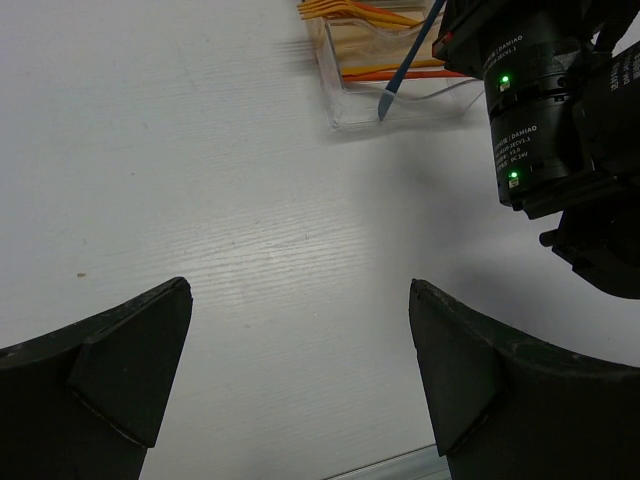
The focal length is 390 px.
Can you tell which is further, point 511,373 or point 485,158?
point 485,158

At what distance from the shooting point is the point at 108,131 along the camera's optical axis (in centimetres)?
37.2

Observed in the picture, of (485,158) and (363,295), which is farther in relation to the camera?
(485,158)

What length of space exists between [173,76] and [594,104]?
14.39 inches

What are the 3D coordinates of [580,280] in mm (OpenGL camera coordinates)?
(271, -37, -393)

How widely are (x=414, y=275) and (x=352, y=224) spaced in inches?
2.99

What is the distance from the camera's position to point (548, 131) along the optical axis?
0.670 feet

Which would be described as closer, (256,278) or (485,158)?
(256,278)

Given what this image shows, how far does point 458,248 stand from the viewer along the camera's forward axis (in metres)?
0.39

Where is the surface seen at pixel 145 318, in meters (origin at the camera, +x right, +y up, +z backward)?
(-0.047, -0.021, -0.110)

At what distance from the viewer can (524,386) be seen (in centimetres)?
6.6

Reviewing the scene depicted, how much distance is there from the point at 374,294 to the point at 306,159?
0.485 ft

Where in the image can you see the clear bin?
[350,112]

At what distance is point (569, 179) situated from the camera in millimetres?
200

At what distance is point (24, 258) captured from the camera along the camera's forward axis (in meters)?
0.33

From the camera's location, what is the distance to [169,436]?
0.31 meters

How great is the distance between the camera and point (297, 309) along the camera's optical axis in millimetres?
349
